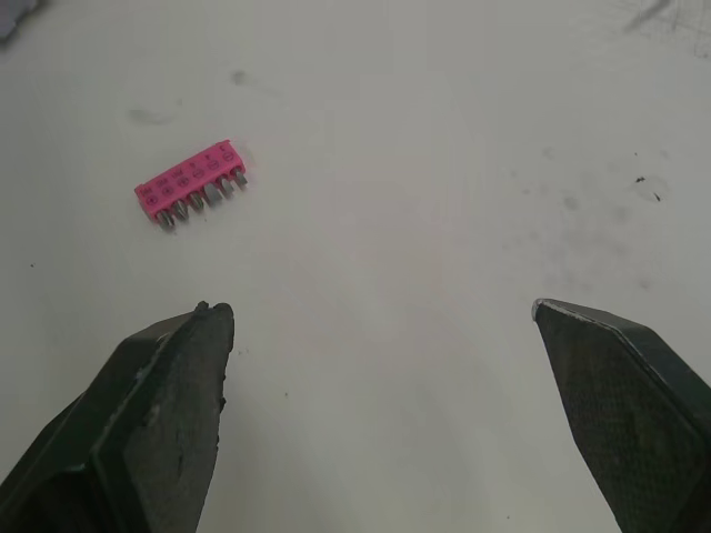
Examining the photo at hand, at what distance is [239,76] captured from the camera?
8.89 inches

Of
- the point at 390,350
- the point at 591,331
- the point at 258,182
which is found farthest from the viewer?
the point at 258,182

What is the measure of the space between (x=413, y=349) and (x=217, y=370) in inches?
3.63

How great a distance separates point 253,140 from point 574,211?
15.8cm

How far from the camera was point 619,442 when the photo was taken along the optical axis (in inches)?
2.74

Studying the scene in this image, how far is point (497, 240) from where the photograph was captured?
196 mm

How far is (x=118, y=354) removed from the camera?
66 millimetres

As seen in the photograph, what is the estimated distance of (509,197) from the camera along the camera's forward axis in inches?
8.11

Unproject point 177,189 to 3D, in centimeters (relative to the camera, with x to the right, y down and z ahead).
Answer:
(-7.5, -3.4, 18.4)

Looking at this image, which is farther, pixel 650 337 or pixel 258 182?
pixel 258 182

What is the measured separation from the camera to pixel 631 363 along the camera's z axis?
0.066 metres

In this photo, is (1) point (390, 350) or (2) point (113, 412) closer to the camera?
(2) point (113, 412)

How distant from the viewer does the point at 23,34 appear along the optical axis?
0.759 feet

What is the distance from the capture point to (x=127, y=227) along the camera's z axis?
192 millimetres

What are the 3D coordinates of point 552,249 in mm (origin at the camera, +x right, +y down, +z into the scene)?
(90, -9, 197)

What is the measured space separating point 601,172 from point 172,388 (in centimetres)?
22.2

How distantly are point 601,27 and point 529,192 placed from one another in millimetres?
135
